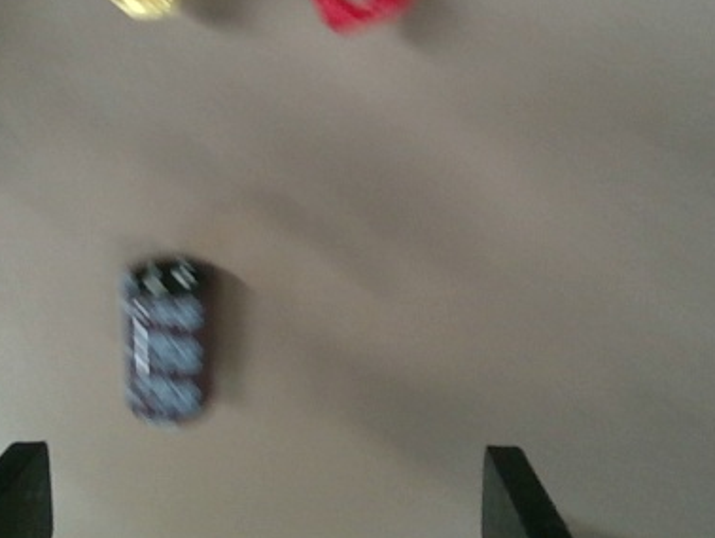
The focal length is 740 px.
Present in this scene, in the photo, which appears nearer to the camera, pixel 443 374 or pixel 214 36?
pixel 214 36

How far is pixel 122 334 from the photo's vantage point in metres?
0.260

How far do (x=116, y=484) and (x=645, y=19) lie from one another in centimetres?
25.3

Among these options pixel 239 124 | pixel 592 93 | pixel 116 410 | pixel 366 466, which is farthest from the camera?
pixel 116 410

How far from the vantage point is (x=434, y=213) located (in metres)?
0.206

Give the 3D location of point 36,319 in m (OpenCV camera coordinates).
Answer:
(-0.120, 0.019, 0.269)

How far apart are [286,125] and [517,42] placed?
6.7cm

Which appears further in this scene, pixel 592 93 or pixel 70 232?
pixel 70 232

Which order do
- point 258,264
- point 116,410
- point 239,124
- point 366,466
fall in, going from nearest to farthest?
1. point 239,124
2. point 258,264
3. point 366,466
4. point 116,410

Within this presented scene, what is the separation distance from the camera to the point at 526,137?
190 millimetres

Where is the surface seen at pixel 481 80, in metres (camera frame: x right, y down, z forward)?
(0.032, -0.048, 0.186)

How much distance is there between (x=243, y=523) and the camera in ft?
0.936

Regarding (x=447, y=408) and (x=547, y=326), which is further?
(x=447, y=408)

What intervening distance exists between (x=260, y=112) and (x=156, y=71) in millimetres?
34

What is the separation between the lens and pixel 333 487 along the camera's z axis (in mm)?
264

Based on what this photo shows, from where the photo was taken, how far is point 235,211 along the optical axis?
224 millimetres

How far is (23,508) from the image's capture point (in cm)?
13.8

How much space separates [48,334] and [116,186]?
74 mm

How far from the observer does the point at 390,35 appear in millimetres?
187

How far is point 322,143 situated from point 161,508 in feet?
0.565

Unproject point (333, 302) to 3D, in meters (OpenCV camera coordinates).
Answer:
(-0.008, 0.010, 0.229)

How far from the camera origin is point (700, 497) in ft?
0.736

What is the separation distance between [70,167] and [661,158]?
176mm
